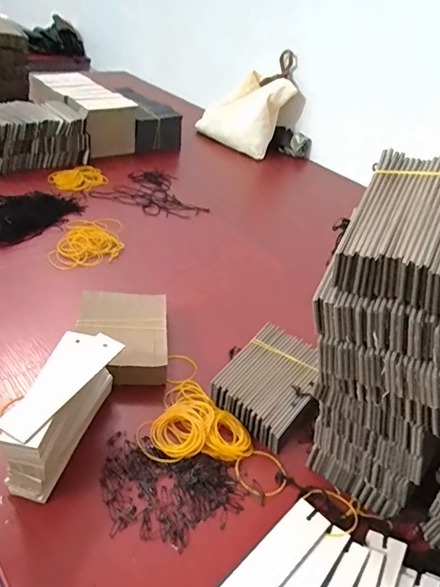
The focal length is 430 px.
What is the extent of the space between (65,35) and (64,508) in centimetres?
175.0

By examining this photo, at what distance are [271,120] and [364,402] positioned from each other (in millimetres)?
894

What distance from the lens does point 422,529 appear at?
1.248ft

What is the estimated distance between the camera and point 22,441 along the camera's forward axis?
1.029 feet

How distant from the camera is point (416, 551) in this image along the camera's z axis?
36.2cm

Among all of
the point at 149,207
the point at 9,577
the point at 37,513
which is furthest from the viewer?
the point at 149,207

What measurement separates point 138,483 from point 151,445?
4.1 centimetres

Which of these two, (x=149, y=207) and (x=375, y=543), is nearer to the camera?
(x=375, y=543)

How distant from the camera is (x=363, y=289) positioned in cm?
27.5

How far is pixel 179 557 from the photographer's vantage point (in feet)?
1.12

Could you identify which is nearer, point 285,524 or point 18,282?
point 285,524

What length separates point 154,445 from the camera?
415 mm

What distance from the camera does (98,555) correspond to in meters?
0.33

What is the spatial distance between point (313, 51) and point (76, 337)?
99.9 cm

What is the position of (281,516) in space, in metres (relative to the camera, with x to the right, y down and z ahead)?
(0.055, 0.199, 0.376)

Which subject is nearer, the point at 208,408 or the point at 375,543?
the point at 375,543

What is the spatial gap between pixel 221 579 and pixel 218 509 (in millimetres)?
58

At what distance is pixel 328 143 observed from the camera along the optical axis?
1.15 meters

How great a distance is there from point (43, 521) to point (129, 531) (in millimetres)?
73

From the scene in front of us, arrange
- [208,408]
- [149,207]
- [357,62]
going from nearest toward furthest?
[208,408] → [149,207] → [357,62]

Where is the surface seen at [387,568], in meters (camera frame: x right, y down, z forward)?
(0.137, 0.226, 0.347)

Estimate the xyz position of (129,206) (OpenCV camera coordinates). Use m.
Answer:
(-0.168, -0.160, 0.791)

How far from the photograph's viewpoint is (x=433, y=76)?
105.5 cm
